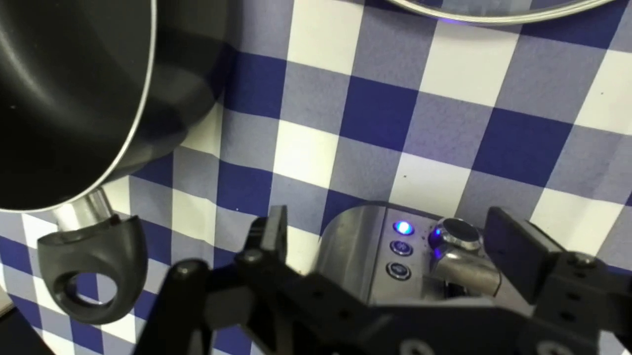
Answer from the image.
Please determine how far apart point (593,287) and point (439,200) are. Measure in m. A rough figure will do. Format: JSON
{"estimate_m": 0.14}
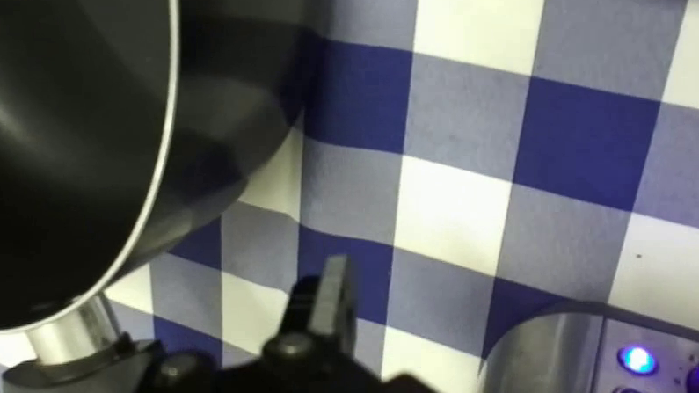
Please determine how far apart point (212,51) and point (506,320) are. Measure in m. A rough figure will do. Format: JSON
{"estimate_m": 0.16}
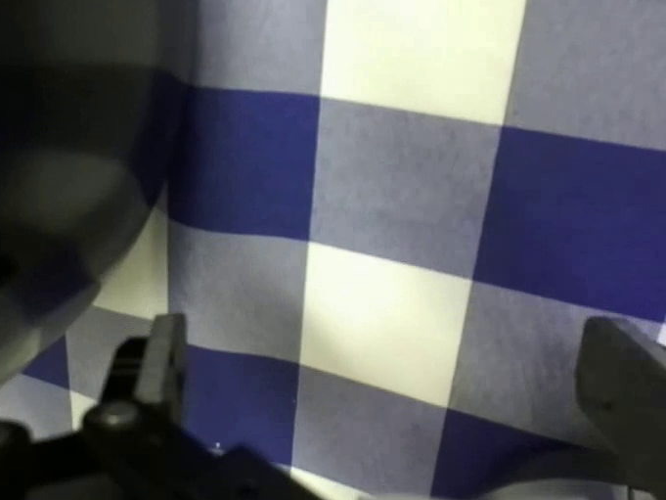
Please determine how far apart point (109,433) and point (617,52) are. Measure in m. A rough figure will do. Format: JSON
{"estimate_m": 0.12}
